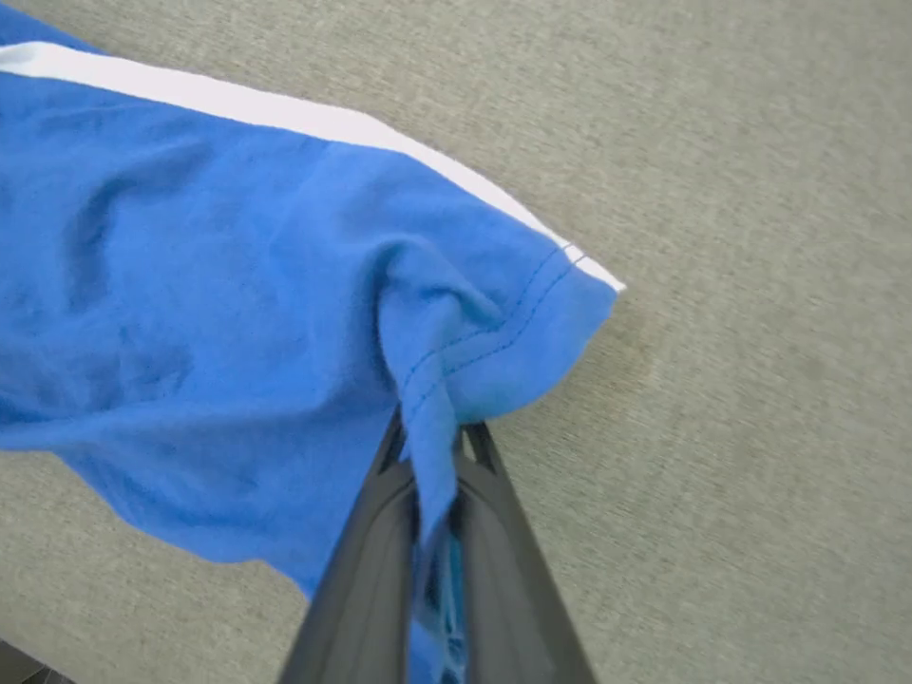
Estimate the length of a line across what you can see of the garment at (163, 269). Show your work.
Actual size: about 14.7 cm
Edge pixels: (67, 464), (253, 90)
Size in the image = sqrt((253 - 67)^2 + (464 - 90)^2) = 418 px
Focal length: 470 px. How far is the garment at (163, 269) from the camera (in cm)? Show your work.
Depth = focal length * actual size / size in the image = 470 * 14.7 / 418 = 16.5 cm
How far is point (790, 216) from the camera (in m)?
0.177
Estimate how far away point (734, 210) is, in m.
0.176
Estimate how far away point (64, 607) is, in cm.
17.3
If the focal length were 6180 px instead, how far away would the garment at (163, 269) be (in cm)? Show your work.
Depth = focal length * actual size / size in the image = 6180 * 14.7 / 418 = 217.3 cm
